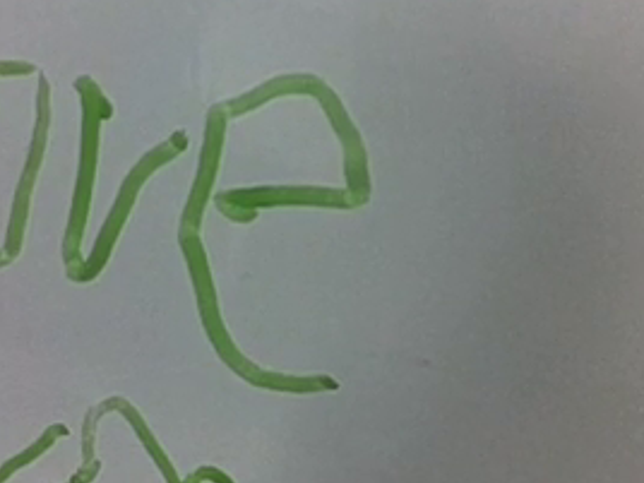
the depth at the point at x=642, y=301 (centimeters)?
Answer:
12.6 centimeters
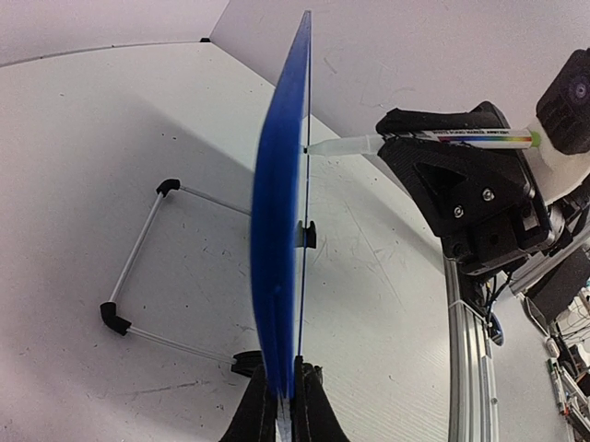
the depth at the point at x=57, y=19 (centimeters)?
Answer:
31.4 centimeters
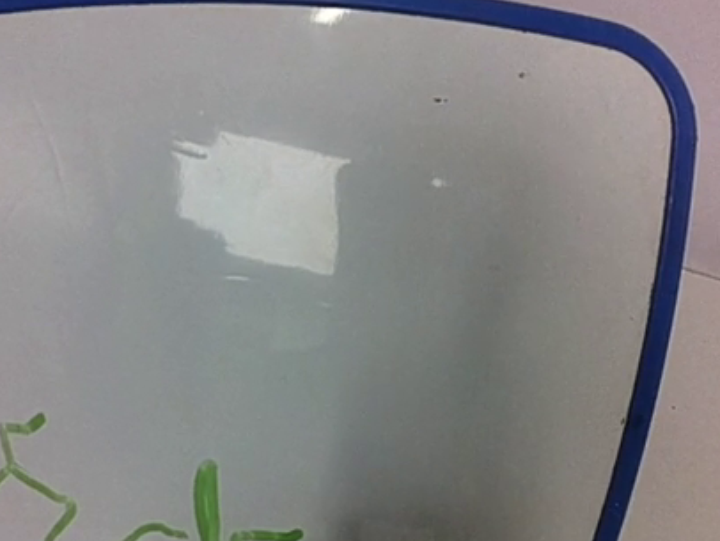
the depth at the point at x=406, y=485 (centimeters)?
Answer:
12.5 centimeters
